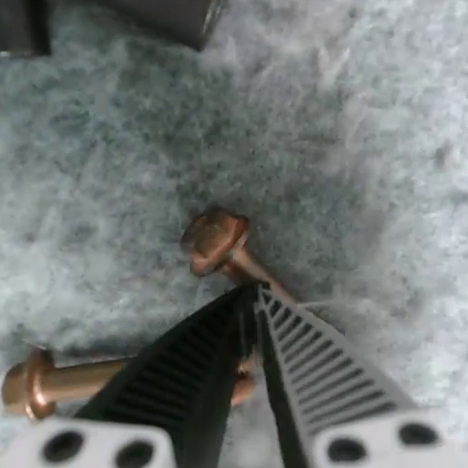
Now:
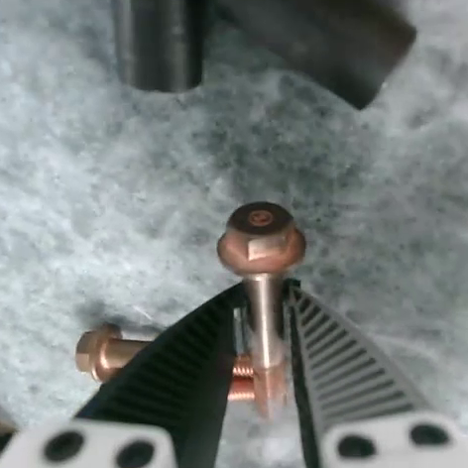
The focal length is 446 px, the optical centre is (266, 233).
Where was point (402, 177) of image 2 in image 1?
[260, 126]
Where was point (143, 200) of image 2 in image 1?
[13, 204]
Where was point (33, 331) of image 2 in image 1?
out of view
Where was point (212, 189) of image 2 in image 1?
[84, 175]
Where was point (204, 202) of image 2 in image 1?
[79, 191]
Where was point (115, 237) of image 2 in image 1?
out of view
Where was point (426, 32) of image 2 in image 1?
out of view
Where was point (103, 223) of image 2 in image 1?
out of view
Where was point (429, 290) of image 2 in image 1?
[315, 238]
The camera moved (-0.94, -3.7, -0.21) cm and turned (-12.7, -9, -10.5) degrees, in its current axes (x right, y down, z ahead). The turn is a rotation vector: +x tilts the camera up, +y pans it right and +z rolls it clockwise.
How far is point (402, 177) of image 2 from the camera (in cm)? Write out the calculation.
Same point in image 1: (260, 126)
Lens distortion: small
Without the rotation = (260, 126) rotated by (12.7, 9, 10.5) degrees = (364, 19)
Shift in y = 19 - 177 = -158 px
Pixels from centre = 19 - 233 = -214 px
Depth = (focal length · move down - pixels from centre · move ahead) / shift = (446 · (-3.7) - (-214) · (-0.21)) / (-158) = (-1650.2 - 44.94) / (-158) = -1695.14 / (-158) = 10.7 cm
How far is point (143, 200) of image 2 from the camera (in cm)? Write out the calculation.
Same point in image 1: (13, 204)
Lens distortion: small
Without the rotation = (13, 204) rotated by (12.7, 9, 10.5) degrees = (107, 69)
Shift in y = 69 - 200 = -131 px
Pixels from centre = 69 - 233 = -164 px
Depth = (focal length · move down - pixels from centre · move ahead) / shift = (446 · (-3.7) - (-164) · (-0.21)) / (-131) = (-1650.2 - 34.44) / (-131) = -1684.64 / (-131) = 12.9 cm
